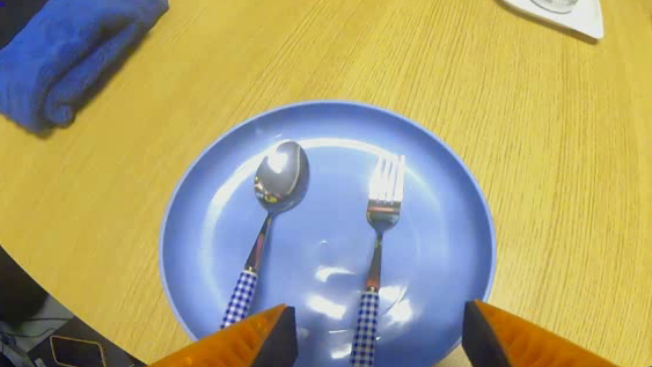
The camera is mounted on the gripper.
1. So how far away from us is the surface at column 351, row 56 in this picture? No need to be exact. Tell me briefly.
That's 0.32m.
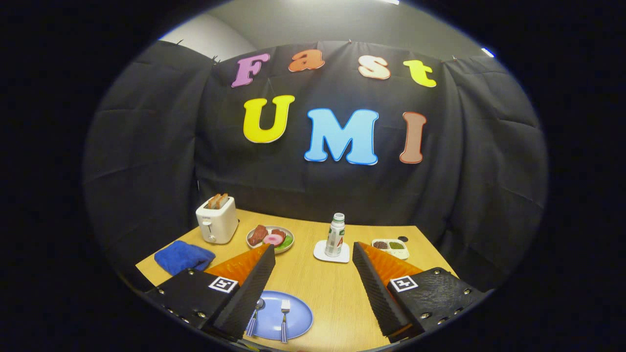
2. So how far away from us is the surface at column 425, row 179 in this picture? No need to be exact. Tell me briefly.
That's 0.54m.
